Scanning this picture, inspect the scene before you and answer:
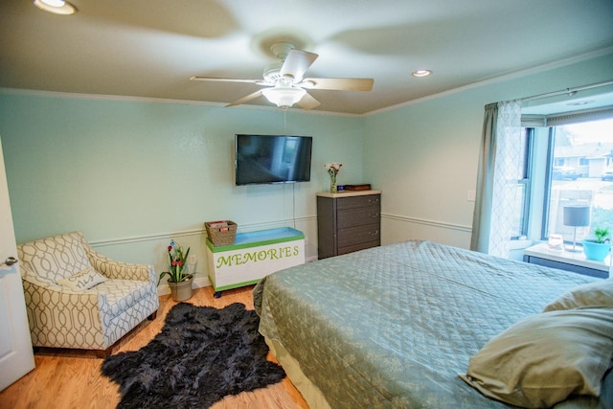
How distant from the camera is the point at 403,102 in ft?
12.1

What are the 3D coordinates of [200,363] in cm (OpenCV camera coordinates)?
(-81, 121, 219)

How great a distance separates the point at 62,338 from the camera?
2.30 metres

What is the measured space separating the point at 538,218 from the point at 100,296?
4375mm

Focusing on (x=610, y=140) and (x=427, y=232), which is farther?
(x=427, y=232)

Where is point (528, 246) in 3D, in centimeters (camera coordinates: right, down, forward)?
(251, 48, 326)

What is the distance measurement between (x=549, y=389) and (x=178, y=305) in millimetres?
3189

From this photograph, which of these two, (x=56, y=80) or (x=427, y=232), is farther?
(x=427, y=232)

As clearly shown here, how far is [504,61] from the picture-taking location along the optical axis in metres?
2.33

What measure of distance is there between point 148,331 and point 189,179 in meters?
1.67

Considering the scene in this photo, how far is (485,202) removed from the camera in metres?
2.90

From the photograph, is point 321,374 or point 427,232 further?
point 427,232

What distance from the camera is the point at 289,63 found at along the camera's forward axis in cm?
162

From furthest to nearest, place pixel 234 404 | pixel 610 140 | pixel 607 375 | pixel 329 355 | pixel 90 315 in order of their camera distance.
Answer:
pixel 610 140 > pixel 90 315 > pixel 234 404 > pixel 329 355 > pixel 607 375

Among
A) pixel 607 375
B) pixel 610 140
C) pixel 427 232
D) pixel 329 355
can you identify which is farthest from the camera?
pixel 427 232

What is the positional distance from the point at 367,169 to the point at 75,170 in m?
3.71

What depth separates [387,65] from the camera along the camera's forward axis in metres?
2.35

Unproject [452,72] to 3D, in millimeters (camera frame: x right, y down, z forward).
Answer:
(1302, -1179, 2566)

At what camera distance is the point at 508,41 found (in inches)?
76.6

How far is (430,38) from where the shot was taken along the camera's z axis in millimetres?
1860

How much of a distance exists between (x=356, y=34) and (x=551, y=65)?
6.11 feet

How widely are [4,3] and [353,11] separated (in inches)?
66.1

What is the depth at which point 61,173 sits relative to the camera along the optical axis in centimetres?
288
